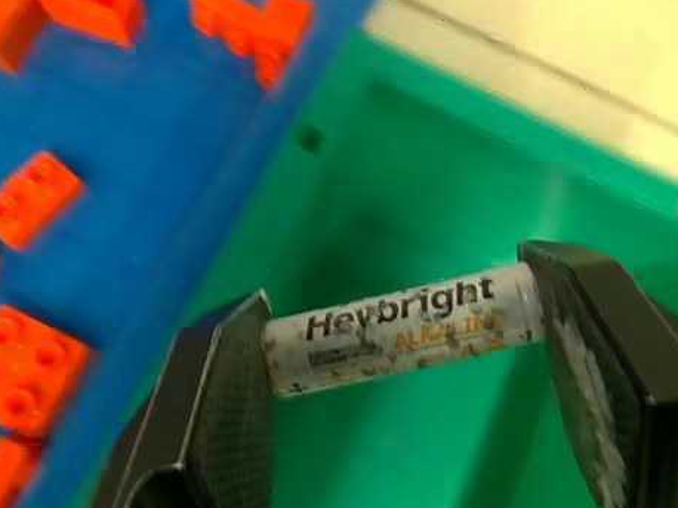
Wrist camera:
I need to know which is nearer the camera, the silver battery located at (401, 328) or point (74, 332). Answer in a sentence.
The silver battery located at (401, 328) is closer to the camera.
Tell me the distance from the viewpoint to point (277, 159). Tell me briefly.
5.5 inches.
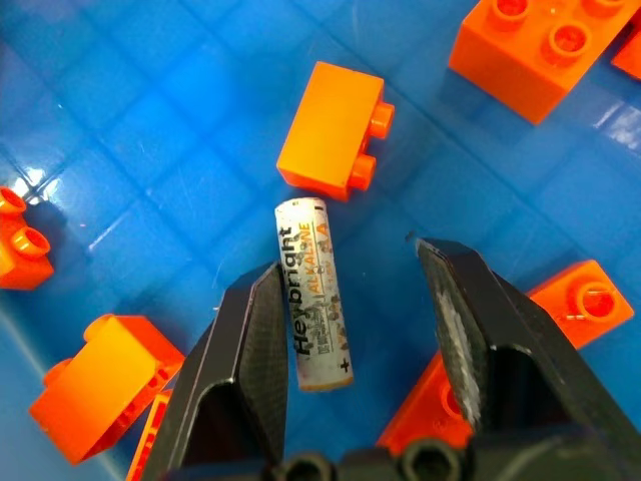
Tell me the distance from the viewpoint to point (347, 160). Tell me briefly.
4.0 inches.
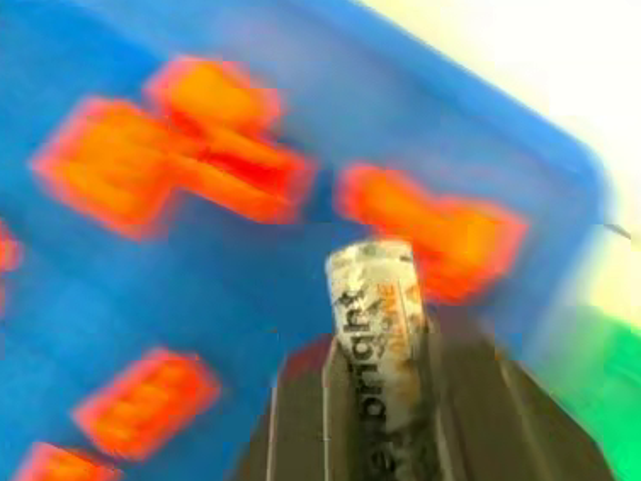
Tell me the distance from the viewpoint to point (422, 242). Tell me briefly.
8.1 inches.
